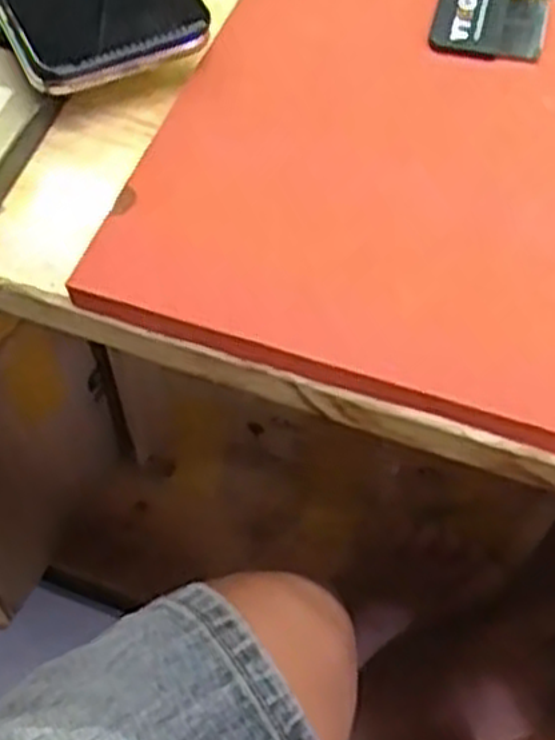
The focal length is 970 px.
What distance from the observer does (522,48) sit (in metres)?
0.369

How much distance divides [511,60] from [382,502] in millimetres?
506

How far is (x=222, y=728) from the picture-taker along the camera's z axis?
338mm

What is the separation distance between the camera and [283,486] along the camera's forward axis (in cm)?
86.0

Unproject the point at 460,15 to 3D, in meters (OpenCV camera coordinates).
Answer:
(0.068, -0.131, 0.372)

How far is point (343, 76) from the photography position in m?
0.356

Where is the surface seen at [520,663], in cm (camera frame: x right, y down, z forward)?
(19.3, 23.5, 77.7)

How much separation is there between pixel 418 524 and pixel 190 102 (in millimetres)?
545

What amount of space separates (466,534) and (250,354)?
1.868 feet

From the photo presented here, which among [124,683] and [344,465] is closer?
[124,683]

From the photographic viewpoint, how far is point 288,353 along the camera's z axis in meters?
0.297

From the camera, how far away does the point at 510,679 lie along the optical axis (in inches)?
30.48

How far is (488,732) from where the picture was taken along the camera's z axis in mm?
770

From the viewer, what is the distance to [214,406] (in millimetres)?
819

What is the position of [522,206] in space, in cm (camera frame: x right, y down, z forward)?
(8.0, -5.3, 32.8)

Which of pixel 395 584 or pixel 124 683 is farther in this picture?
pixel 395 584

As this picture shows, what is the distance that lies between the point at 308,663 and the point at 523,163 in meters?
0.196

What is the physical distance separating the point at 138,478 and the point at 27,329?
0.229 meters

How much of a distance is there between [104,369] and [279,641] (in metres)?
0.462

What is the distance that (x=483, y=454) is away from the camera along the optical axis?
0.295 m

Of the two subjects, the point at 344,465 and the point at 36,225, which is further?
the point at 344,465
